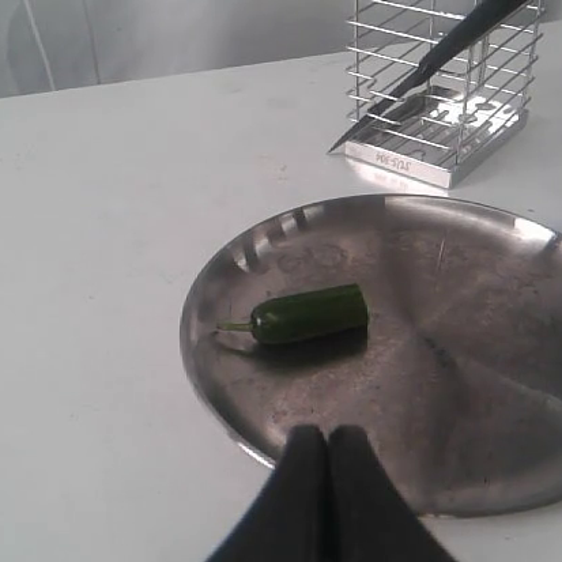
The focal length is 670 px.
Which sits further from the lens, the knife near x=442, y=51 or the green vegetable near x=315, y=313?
the knife
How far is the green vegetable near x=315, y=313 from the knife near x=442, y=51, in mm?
278 millimetres
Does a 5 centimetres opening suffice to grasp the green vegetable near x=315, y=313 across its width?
yes
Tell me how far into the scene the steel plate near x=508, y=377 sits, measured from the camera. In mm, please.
346 millimetres
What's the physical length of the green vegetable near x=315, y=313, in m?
0.076 metres
